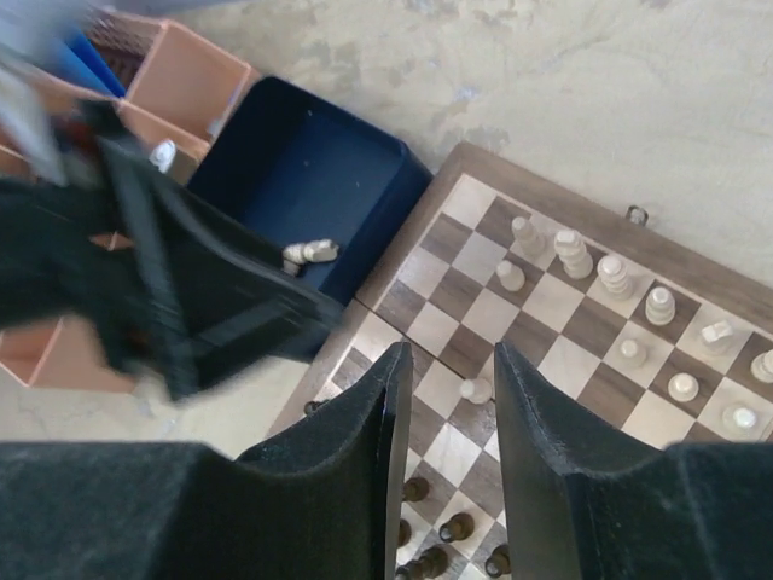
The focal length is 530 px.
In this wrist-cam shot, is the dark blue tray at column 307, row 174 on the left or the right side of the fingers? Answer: left
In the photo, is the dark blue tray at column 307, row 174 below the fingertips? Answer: no
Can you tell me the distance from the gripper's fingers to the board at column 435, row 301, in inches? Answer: about 8.7 in
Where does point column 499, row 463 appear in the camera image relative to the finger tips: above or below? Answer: below
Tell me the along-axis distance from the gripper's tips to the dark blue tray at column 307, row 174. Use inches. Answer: about 11.9 in
